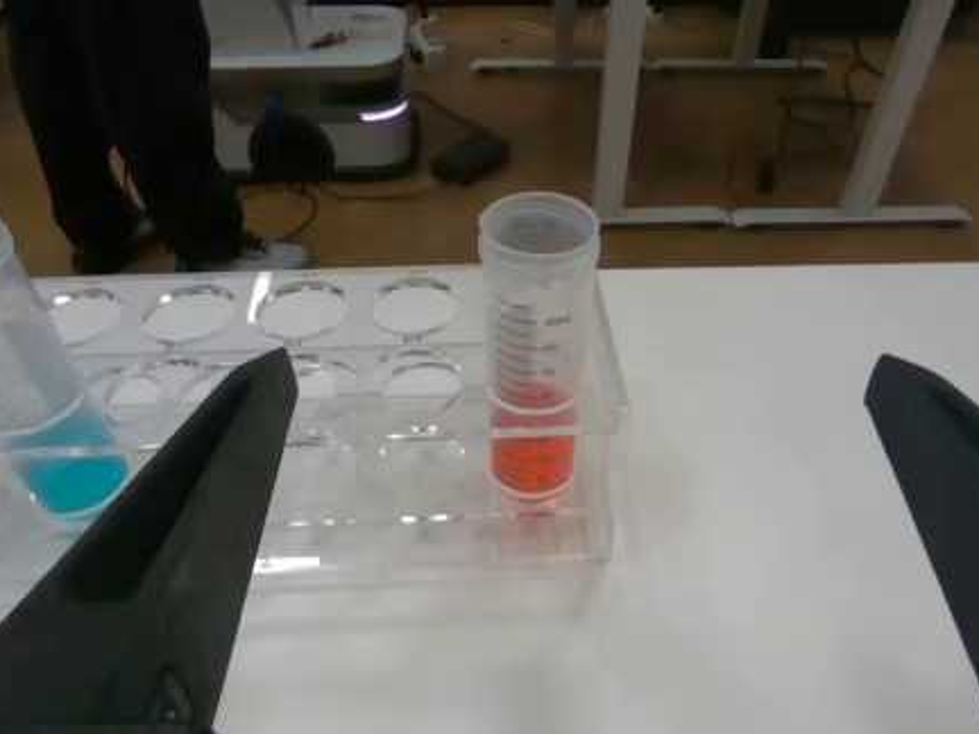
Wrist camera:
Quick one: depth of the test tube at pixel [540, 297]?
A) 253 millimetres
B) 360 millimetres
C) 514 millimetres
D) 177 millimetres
D) 177 millimetres
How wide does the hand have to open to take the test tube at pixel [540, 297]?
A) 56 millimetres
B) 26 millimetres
B) 26 millimetres
